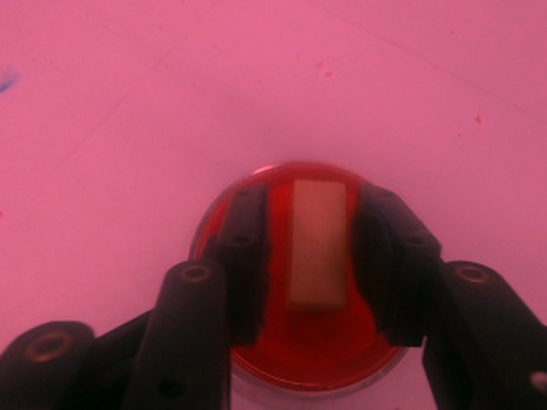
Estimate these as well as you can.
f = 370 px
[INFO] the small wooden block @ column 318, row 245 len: 0.032 m
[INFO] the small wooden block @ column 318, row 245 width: 0.014 m
